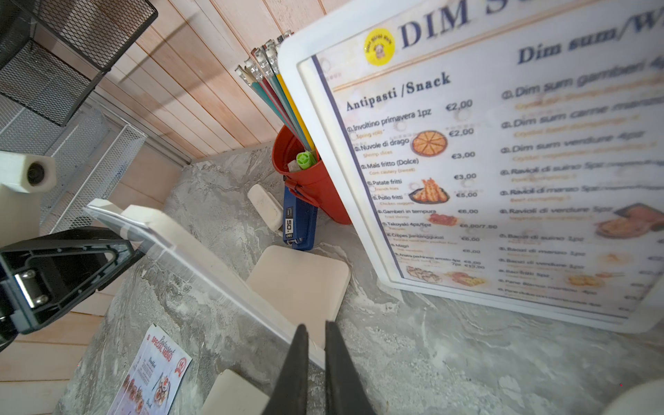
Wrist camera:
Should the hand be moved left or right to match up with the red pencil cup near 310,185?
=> left
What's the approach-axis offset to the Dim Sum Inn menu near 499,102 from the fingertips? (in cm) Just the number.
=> 4.4
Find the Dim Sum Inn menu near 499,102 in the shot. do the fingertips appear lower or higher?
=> lower
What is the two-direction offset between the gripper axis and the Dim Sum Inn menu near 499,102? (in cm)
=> right: 7.6, up: 8.0
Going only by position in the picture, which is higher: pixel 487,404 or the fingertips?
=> the fingertips
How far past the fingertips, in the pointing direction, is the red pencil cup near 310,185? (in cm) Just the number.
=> 16.1
